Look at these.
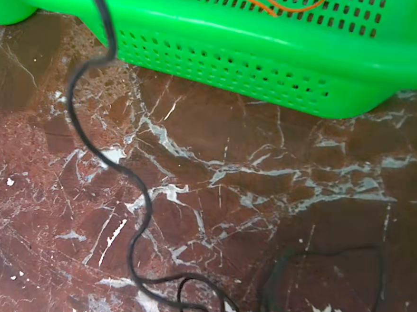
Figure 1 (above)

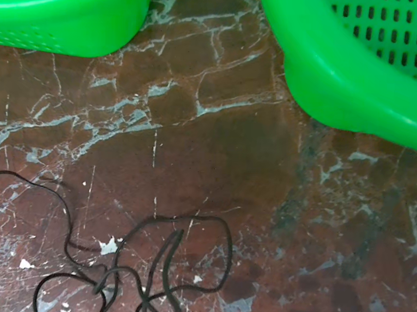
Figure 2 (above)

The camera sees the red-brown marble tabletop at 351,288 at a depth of 18.0 cm.
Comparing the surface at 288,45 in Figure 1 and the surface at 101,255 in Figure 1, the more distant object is the surface at 101,255 in Figure 1.
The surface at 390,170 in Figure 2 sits 19.5 cm from the camera.
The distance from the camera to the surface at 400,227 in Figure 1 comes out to 19.2 cm.
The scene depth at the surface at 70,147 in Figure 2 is 18.2 cm.
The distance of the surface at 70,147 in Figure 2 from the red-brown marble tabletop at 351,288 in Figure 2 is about 17.2 cm.
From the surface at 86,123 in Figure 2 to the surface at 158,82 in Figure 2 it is 4.9 cm.
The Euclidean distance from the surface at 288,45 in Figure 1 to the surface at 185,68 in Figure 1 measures 9.4 cm.
